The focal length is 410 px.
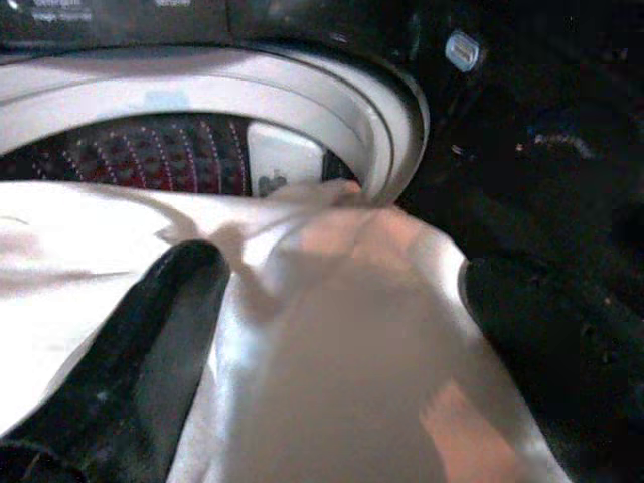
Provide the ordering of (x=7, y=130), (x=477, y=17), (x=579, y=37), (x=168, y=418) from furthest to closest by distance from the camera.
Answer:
(x=7, y=130)
(x=477, y=17)
(x=579, y=37)
(x=168, y=418)

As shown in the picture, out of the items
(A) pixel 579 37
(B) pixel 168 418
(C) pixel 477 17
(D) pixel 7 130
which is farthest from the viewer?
(D) pixel 7 130

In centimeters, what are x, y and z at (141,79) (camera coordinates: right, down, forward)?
(-18.4, -15.8, 41.2)

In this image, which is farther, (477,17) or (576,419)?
(477,17)

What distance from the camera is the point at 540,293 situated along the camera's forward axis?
75 mm

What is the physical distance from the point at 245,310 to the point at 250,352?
1.3 centimetres

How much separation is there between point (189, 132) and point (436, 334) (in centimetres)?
48.9

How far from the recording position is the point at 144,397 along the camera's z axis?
0.200ft

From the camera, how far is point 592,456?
66 millimetres

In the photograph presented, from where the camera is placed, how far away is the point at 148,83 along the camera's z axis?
1.378 feet

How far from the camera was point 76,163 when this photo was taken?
486mm

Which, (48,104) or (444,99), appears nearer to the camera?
(444,99)

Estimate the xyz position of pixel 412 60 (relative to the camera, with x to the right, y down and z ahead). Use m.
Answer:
(0.071, -0.138, 0.320)

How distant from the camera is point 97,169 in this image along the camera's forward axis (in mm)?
504

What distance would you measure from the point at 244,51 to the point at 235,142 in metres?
0.16

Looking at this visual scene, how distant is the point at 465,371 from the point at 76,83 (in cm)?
45.6

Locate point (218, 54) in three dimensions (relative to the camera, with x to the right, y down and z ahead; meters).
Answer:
(-0.096, -0.169, 0.379)

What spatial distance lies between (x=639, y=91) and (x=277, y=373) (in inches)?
6.60

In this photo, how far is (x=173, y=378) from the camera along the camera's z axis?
0.233 ft

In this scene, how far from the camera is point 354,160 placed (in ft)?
1.36

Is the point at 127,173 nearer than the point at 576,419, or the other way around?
the point at 576,419

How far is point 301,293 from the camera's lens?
4.22 inches
